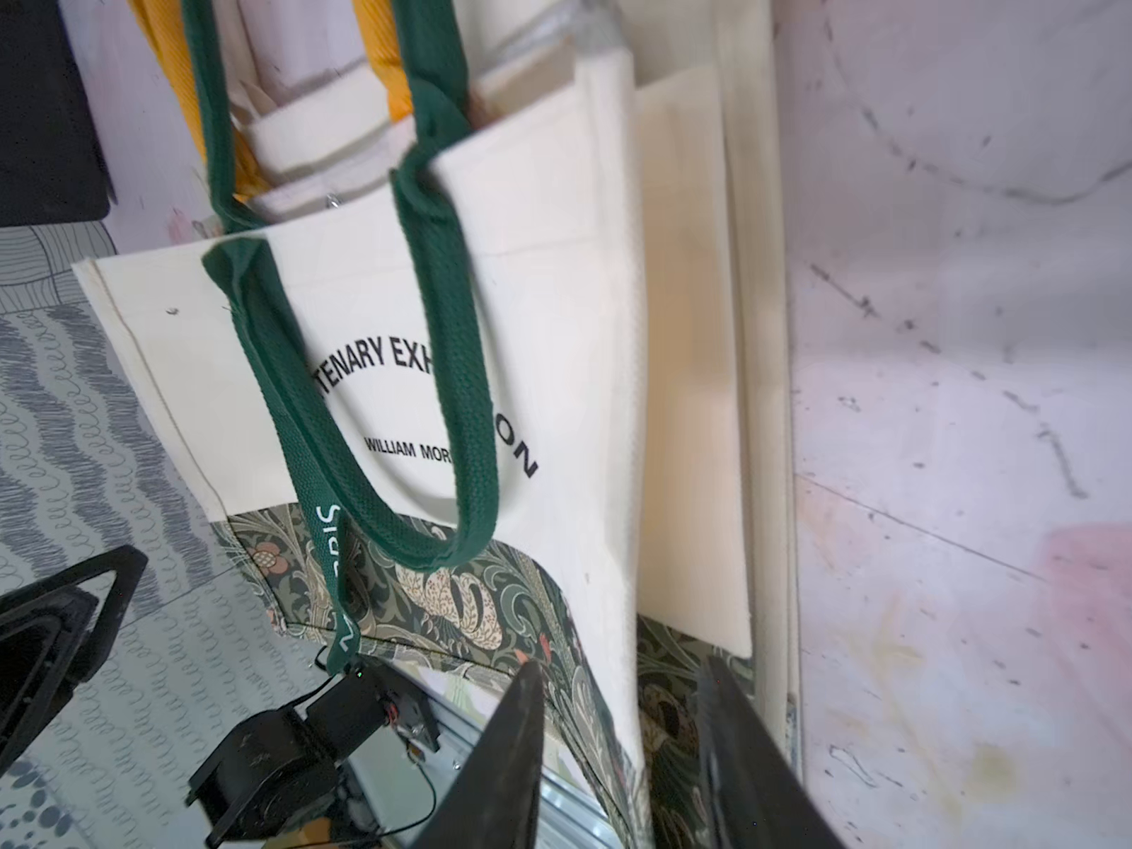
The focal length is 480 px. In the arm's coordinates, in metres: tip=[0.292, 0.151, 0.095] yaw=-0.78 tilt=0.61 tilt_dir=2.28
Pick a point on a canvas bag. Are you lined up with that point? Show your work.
Canvas bag: pixel (538, 181)
Spot straight below the gripper: (762, 490)
Offset right in the picture ≈ -0.043 m
Offset up in the picture ≈ 0.087 m
Picture right, in the arm's axes = (cos(yaw), sin(yaw)) = (cos(-0.78), sin(-0.78)) = (0.711, -0.703)
Picture up, in the arm's axes = (-sin(yaw), cos(yaw)) = (0.703, 0.711)
Move = offset right * picture right + offset up * picture up = -0.043 * (0.711, -0.703) + 0.087 * (0.703, 0.711) = (0.031, 0.092) m
New position = tip + move = (0.292, 0.151) + (0.031, 0.092) = (0.323, 0.243) m
Length of the move = sqrt(0.031^2 + 0.092^2) = 0.097 m
Lined up (within 0.02 m)? 0.097 >= 0.02, so no
